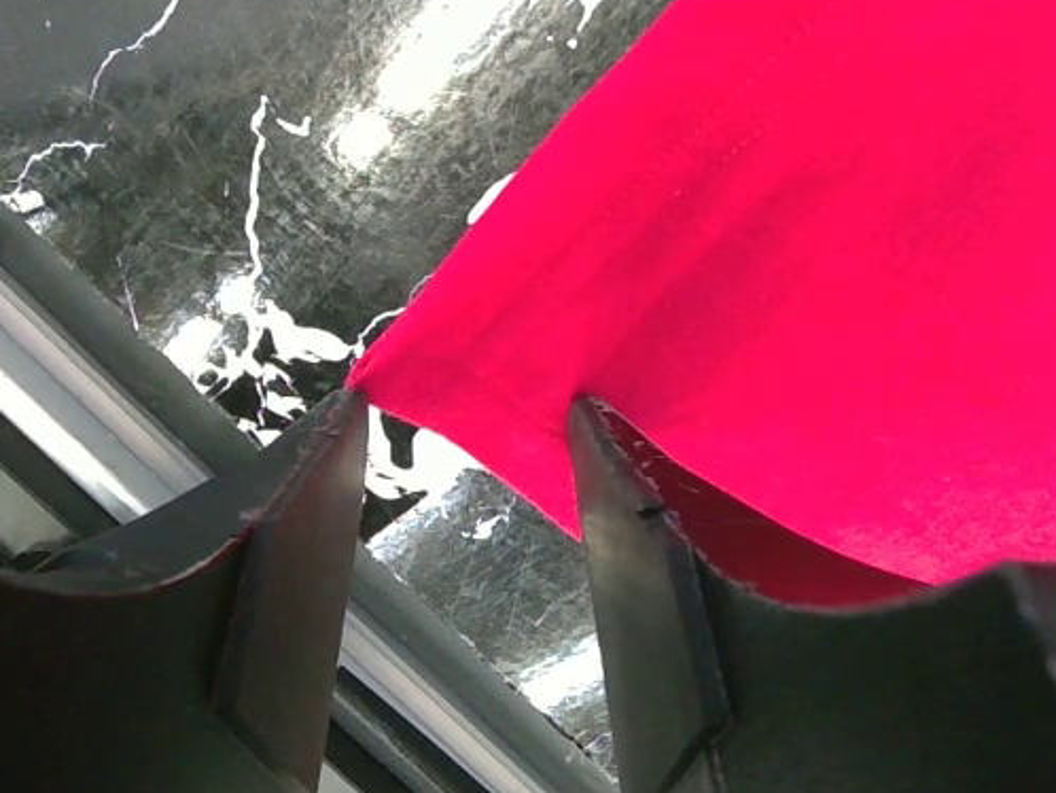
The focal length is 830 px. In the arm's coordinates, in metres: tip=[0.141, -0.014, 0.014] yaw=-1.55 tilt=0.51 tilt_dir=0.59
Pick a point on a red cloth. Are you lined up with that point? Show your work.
Red cloth: at (836, 238)
Where the gripper would land: (475, 409)
Offset right in the image ≈ 0.056 m
Offset up in the image ≈ 0.040 m
Image right, in the arm's axes = (cos(yaw), sin(yaw)) = (cos(-1.55), sin(-1.55)) = (0.021, -1.000)
Image up, in the arm's axes = (-sin(yaw), cos(yaw)) = (1.000, 0.021)
Move = offset right × image right + offset up × image up = 0.056 × (0.021, -1.000) + 0.040 × (1.000, 0.021) = (0.041, -0.055) m
Target = tip + move = (0.141, -0.014) + (0.041, -0.055) = (0.182, -0.069) m
Distance to move = √(0.041² + (-0.055)²) = 0.069 m
Lined up (within 0.02 m)? 0.069 ≥ 0.02, so no
